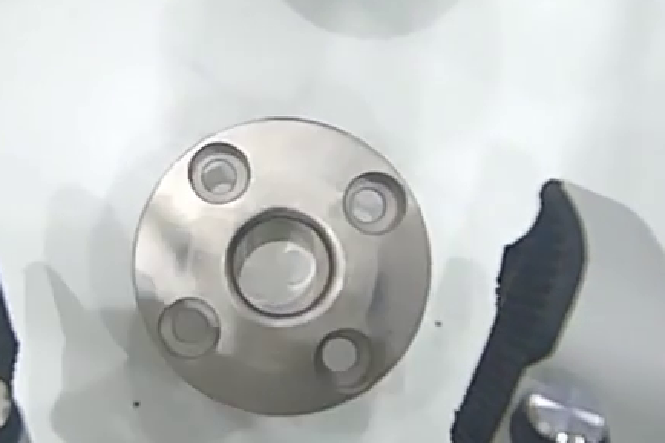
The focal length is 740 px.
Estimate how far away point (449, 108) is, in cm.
16.1
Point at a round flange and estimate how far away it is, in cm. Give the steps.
Position in the image: (279, 244)
Edge pixels: (134, 266), (429, 266)
Apparent span = 429 - 134 = 295 px
Physical span ~ 5.2 cm
Depth = focal length * physical span / apparent span = 740 * 5.2 / 295 = 13.0 cm
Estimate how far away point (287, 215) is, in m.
0.125
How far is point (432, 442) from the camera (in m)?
0.159
